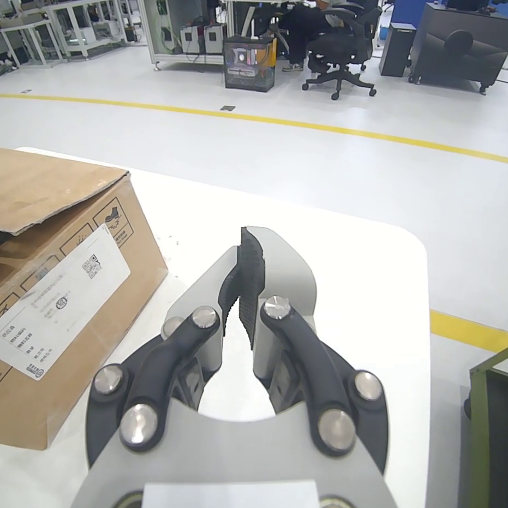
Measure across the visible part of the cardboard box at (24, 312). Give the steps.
Real size ≈ 27.5 cm
Edge pixels: (2, 442), (51, 157)
Apparent size = √((51 − 2)² + (442 − 157)²) = 289 px
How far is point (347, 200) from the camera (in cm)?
141.0
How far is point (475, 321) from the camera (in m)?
0.936
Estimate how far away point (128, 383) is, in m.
0.072
